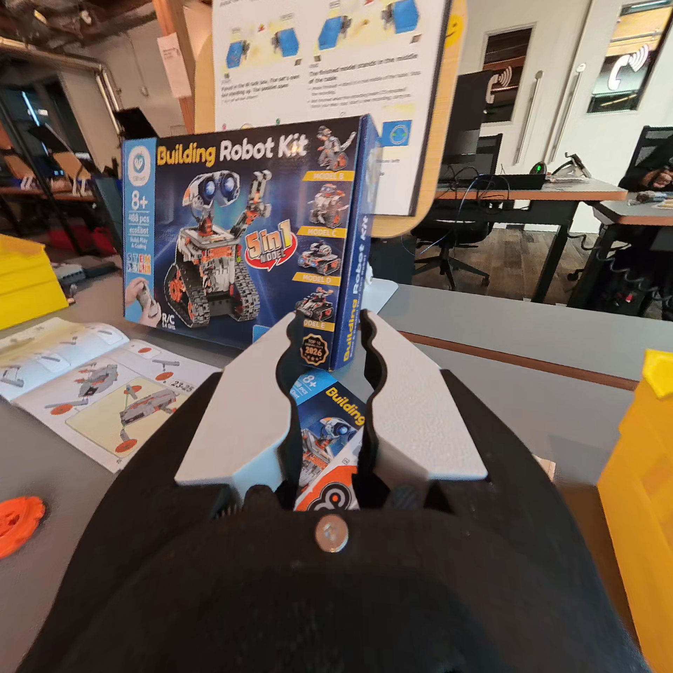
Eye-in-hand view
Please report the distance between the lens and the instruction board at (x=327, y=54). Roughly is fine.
30 cm
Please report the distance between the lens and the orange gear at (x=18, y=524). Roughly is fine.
18 cm
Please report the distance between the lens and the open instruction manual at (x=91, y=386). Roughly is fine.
29 cm
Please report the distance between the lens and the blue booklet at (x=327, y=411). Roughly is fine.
26 cm
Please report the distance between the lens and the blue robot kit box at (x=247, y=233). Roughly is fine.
29 cm
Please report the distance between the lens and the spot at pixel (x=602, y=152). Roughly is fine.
305 cm
